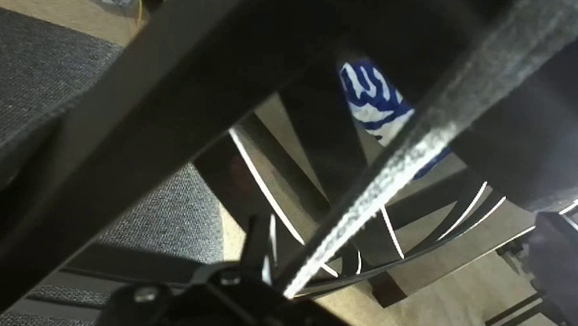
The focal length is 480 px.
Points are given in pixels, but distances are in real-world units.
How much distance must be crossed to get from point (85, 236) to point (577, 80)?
0.160m

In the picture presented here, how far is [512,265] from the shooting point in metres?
3.197

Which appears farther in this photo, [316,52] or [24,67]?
[24,67]

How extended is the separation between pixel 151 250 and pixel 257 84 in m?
0.441

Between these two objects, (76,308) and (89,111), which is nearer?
(89,111)

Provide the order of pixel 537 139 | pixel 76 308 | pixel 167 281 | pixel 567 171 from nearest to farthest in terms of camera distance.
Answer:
pixel 537 139
pixel 567 171
pixel 76 308
pixel 167 281

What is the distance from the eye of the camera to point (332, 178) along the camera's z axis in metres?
0.169

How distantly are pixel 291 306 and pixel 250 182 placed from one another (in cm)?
7.9

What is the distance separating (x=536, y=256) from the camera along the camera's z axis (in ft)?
0.502

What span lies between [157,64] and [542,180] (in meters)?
0.160

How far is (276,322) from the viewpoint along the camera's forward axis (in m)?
0.090

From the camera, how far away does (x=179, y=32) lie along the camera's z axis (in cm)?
11.0

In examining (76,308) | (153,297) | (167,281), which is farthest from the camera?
(167,281)

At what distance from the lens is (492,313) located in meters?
2.416

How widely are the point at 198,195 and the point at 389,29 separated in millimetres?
539

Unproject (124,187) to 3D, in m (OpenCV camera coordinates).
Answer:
(-0.047, 0.007, 0.141)

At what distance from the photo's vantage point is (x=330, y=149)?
0.156 metres

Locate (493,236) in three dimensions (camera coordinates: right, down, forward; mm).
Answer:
(606, 217, 1375)

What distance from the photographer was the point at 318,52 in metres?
0.108

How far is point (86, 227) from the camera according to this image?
0.156 metres

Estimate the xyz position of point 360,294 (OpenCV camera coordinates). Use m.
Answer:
(0.253, 0.462, 1.646)

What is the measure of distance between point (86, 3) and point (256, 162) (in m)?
0.776

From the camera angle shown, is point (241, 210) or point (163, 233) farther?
point (163, 233)
